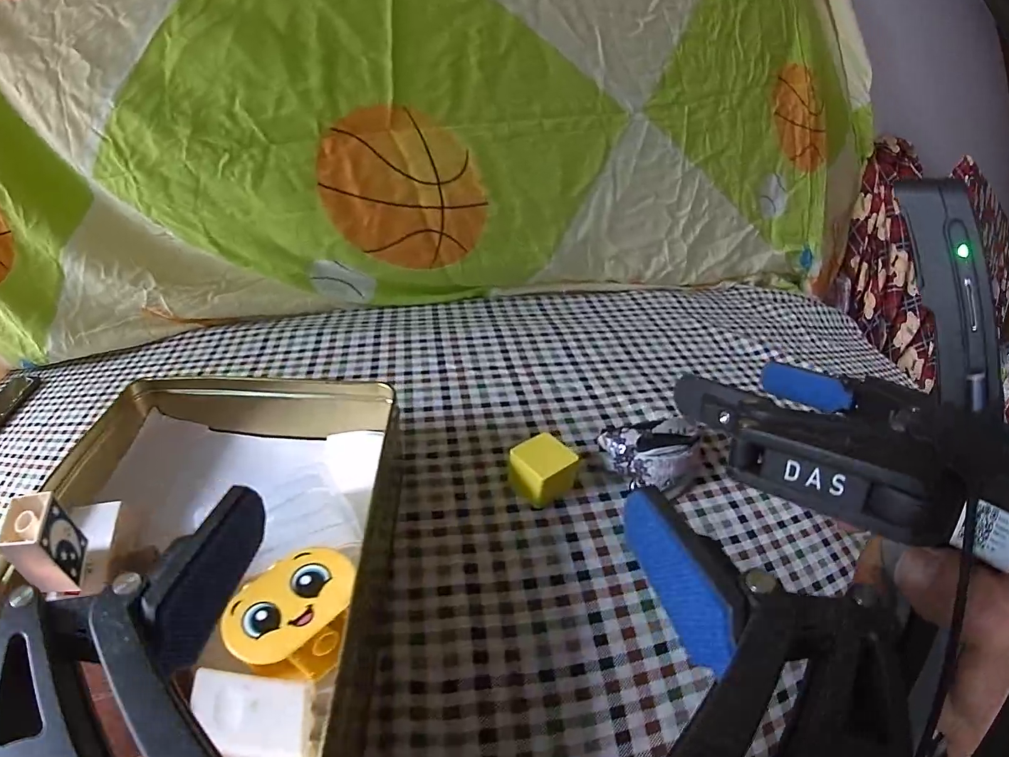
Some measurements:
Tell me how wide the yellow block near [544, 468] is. Approximately 3.8 cm.
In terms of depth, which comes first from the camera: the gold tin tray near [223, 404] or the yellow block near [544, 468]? Closer: the yellow block
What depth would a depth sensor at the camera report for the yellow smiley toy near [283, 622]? Its depth is about 13.3 cm.
